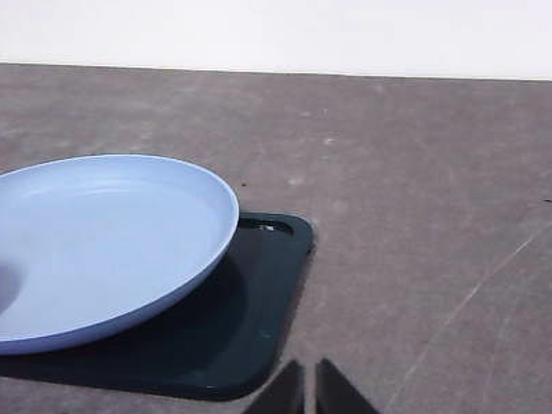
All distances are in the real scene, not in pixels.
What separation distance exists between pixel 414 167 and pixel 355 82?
22.9 cm

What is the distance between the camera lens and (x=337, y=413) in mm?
97

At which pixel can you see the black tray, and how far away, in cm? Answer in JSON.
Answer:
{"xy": [228, 341], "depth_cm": 31.7}

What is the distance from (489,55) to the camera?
68.2 cm

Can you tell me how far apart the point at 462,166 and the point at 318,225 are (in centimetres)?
14.9

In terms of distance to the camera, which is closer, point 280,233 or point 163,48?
point 280,233

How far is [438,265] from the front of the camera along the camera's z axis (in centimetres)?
37.8

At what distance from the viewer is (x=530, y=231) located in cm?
40.9

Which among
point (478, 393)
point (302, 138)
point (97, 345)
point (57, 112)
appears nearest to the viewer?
point (478, 393)

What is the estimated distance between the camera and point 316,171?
1.642 feet

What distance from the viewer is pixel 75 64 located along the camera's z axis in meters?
0.783

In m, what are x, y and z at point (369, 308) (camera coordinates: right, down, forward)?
(0.052, 0.057, 0.344)

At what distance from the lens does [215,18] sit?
28.47 inches

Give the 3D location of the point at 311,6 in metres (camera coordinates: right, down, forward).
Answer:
(0.039, -0.221, 0.696)

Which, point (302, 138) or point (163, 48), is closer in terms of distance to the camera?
point (302, 138)

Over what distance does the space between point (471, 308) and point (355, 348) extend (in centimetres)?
7.4

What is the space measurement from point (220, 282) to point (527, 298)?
176 mm

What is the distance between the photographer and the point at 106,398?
0.294 m
